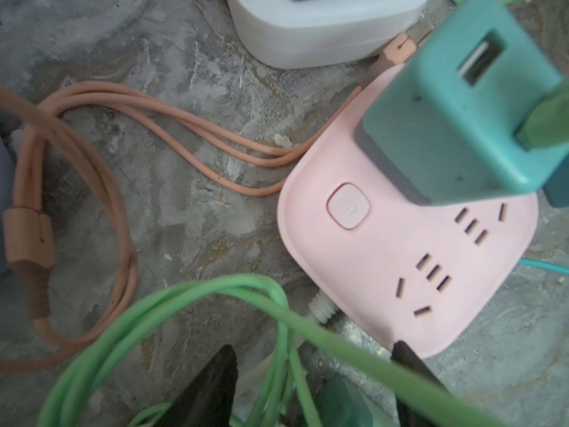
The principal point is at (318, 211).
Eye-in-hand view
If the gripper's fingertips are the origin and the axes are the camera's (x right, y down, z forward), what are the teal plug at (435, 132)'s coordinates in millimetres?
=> 30, -70, -36
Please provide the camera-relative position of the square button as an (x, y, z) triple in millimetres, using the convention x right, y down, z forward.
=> 13, -5, 96
